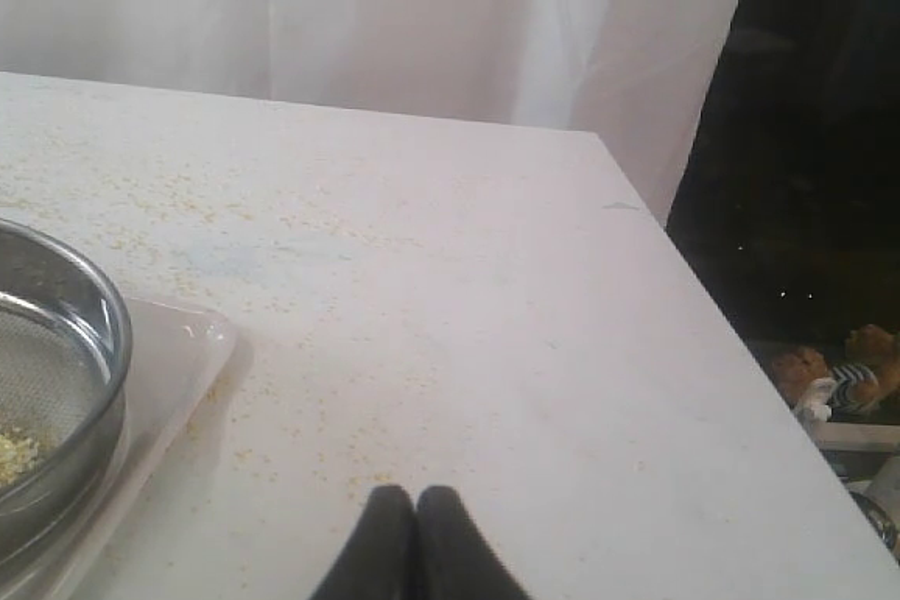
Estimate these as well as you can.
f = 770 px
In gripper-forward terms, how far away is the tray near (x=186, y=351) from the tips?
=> 26.4 cm from the fingertips.
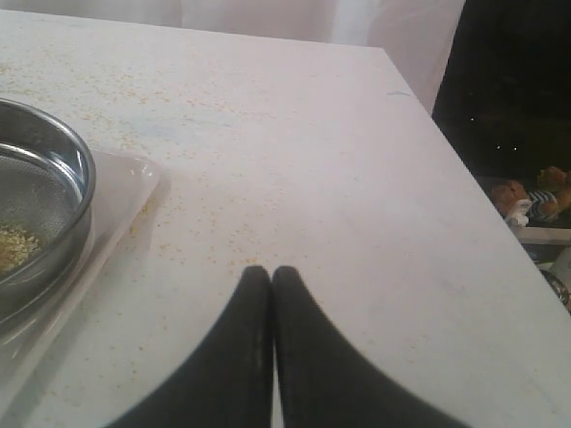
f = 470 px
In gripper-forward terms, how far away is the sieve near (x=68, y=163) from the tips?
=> 25.1 cm from the fingertips.
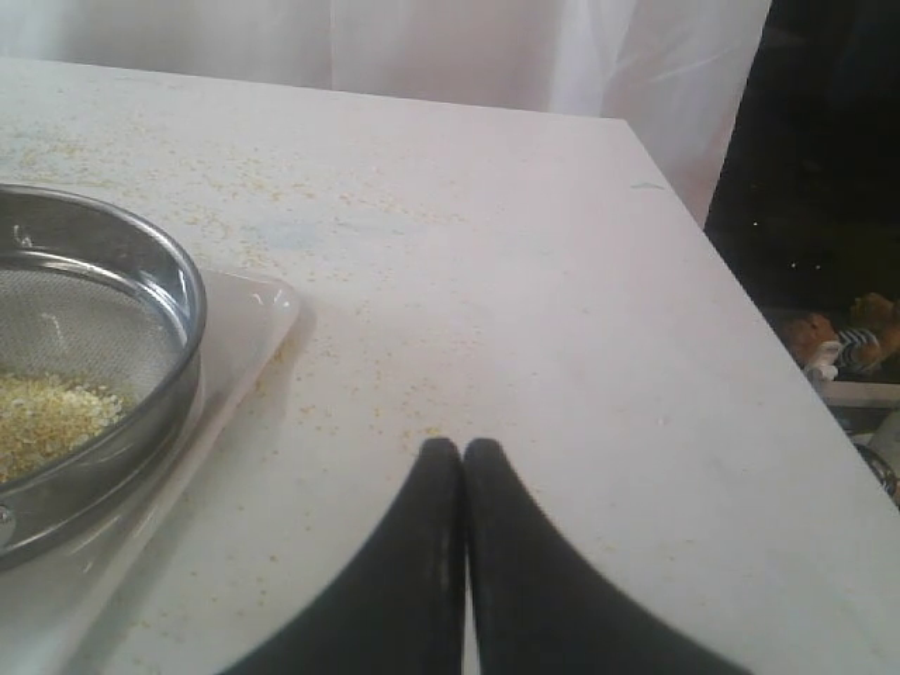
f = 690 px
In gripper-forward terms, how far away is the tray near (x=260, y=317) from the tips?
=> 26.5 cm from the fingertips.
